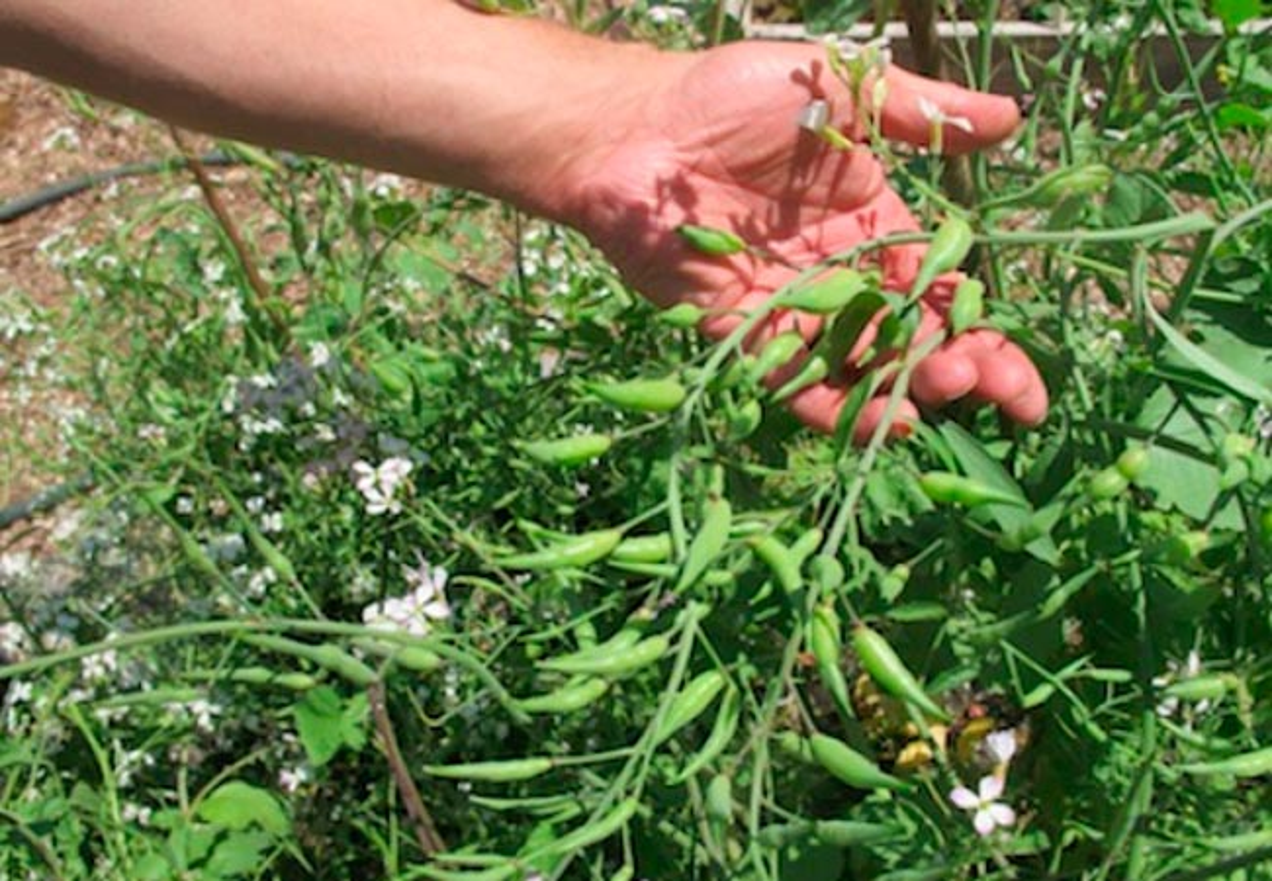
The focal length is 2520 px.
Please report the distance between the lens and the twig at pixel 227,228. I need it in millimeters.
Roughly 1200 millimeters from the viewpoint.

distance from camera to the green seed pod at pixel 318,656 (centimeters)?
82.2 centimeters, roughly.

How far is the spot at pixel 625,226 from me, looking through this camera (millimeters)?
1032 millimeters or so.

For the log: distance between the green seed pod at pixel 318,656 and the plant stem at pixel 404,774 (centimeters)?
~10.6 centimeters

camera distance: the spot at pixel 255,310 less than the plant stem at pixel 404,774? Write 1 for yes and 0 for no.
0

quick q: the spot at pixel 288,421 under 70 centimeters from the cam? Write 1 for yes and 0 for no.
0

